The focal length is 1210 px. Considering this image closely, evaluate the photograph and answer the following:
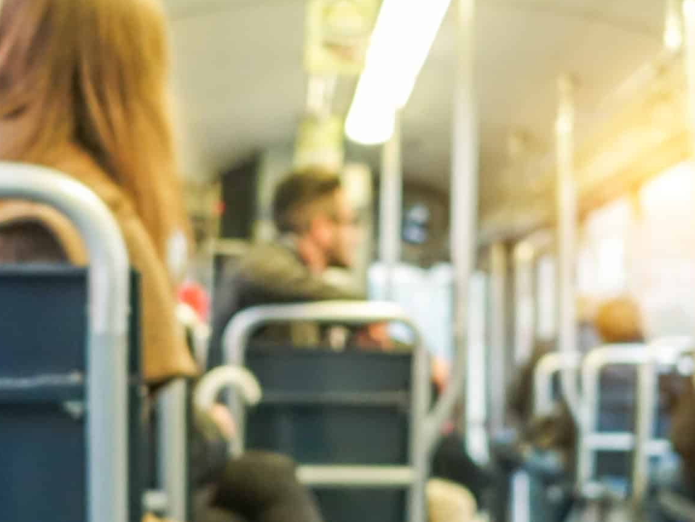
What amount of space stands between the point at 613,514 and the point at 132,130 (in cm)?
477

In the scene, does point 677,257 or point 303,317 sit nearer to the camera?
point 303,317

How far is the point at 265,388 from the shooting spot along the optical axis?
10.2 ft

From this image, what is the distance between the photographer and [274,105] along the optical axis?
854cm

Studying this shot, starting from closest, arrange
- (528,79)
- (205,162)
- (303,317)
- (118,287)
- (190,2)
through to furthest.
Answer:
(118,287) < (303,317) < (190,2) < (528,79) < (205,162)

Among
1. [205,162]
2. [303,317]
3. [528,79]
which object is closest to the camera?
[303,317]

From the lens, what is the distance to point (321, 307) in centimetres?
311

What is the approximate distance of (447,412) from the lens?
2.94 metres

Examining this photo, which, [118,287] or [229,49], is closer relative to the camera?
[118,287]

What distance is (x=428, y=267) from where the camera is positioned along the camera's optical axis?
11439 millimetres

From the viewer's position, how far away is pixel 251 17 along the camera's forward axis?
6.32 metres

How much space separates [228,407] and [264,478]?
1.02 metres

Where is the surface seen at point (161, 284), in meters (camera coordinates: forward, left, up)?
(1.61, 0.24, -0.03)

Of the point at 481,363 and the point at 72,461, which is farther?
the point at 481,363

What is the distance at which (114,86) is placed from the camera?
5.73 ft

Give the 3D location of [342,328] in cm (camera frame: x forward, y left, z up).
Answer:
(385, 1, -21)

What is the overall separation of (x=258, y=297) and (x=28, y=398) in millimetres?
1925

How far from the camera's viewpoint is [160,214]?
174cm

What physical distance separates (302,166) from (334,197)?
1.01 ft

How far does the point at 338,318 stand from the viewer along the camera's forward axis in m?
3.08

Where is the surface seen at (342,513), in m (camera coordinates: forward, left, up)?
(3.04, 0.01, -0.64)

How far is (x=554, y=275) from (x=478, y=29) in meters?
4.05

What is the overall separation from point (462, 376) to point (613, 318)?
344cm
